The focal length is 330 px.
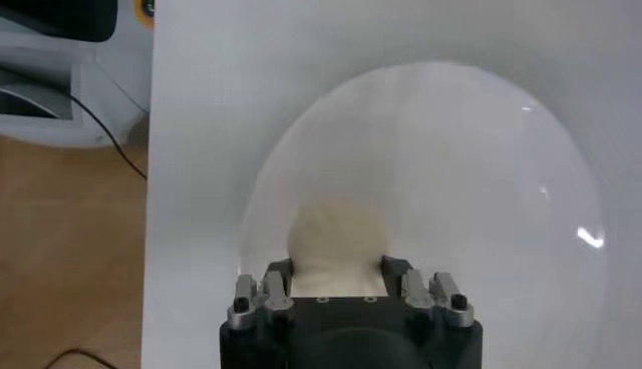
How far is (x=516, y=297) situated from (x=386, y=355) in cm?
23.1

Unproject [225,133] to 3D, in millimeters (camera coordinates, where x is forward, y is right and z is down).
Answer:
(258, -77, -44)

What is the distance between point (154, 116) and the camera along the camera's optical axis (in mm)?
250

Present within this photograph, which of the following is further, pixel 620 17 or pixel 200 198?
pixel 620 17

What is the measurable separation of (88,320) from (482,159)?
1107 millimetres

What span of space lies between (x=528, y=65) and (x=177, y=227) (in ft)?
1.092

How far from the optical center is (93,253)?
3.046ft

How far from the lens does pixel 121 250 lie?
36.96 inches

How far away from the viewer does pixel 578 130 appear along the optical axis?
1.006 ft

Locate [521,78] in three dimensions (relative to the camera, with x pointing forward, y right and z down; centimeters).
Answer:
(29.6, 17.8, -10.1)

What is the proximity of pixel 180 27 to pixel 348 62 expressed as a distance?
133 mm

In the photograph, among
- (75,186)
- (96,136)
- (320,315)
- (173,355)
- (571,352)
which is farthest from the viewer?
(75,186)

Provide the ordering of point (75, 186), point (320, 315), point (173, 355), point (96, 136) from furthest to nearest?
point (75, 186) > point (96, 136) > point (173, 355) > point (320, 315)

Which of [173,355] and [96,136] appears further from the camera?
[96,136]

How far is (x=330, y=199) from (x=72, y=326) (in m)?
1.046

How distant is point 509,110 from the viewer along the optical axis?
27.3 centimetres

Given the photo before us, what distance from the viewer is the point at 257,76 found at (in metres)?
0.260

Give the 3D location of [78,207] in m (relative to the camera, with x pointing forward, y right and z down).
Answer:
(0.919, -0.688, 0.046)

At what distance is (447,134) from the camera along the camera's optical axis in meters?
0.276

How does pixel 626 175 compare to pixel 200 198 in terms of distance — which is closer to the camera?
pixel 200 198

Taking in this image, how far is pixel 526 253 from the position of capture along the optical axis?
294 millimetres

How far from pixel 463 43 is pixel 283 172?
19.5 centimetres

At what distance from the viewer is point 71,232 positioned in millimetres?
919
